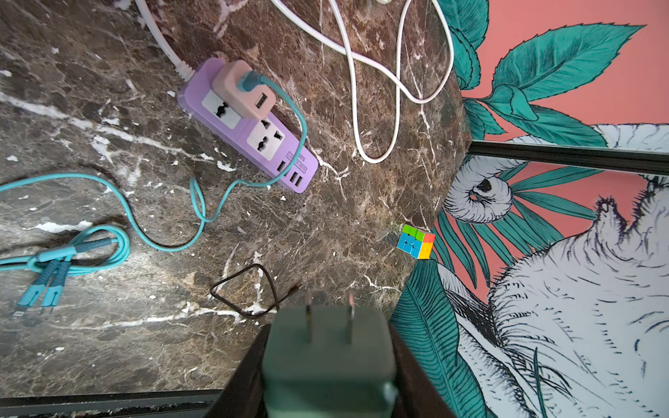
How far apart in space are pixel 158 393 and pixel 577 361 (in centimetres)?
70.8

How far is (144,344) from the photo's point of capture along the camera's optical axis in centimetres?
24.8

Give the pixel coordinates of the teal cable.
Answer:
(158, 246)

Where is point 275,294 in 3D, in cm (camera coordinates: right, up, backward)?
(-7.8, -12.7, -34.5)

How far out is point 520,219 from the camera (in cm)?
61.2

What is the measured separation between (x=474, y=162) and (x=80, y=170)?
0.886 m

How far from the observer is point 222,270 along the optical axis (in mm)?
285

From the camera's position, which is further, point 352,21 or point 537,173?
point 537,173

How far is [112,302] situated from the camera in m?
0.221

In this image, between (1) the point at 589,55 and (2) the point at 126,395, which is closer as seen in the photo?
(2) the point at 126,395

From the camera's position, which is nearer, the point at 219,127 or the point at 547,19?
the point at 219,127

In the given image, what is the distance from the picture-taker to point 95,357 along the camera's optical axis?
223 mm

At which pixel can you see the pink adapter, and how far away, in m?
(233,83), 0.177 m

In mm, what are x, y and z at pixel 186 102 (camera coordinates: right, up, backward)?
(-120, 80, -199)

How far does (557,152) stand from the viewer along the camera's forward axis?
2.019 feet

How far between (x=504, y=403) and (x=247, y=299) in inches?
22.40

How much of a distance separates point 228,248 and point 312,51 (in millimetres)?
252

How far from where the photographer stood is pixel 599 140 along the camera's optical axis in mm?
544

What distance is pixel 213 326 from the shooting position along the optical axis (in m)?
0.294

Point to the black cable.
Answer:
(273,285)

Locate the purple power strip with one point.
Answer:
(253, 141)
